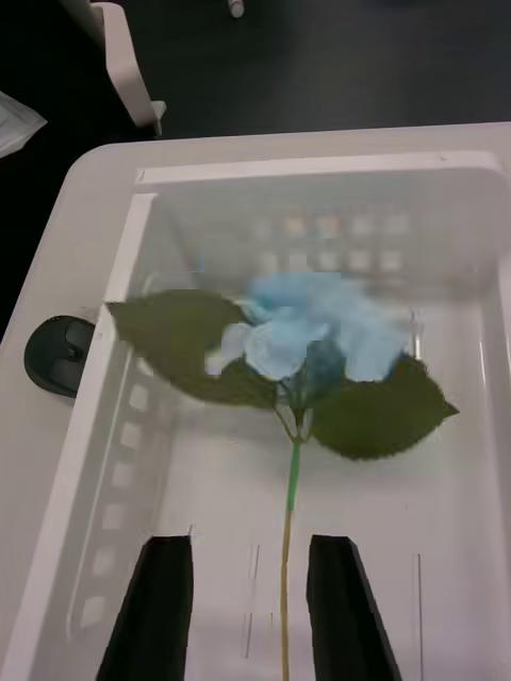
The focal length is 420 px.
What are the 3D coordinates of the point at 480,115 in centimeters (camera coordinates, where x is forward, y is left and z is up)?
(136.3, -75.1, 74.6)

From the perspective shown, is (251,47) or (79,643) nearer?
(79,643)

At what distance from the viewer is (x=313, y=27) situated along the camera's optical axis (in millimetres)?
1694

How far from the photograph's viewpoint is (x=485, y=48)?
4.832 feet

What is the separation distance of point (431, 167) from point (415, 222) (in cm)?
4.5

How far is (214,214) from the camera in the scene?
0.311 metres

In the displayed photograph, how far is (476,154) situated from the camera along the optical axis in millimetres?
257

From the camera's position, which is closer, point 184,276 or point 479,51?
point 184,276

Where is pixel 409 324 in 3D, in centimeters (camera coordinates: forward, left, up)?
(33.9, -12.7, 1.4)

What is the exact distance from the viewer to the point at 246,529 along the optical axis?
29.9cm

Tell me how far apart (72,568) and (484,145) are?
1.588ft

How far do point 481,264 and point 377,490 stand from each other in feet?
0.620

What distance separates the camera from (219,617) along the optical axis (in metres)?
0.279

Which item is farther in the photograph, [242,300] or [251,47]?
[251,47]

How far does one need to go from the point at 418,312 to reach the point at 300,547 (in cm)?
20.3

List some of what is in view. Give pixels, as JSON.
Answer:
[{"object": "blue flower", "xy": [302, 334]}]

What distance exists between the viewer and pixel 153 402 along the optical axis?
30.5 cm

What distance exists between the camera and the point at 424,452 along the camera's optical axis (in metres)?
0.298
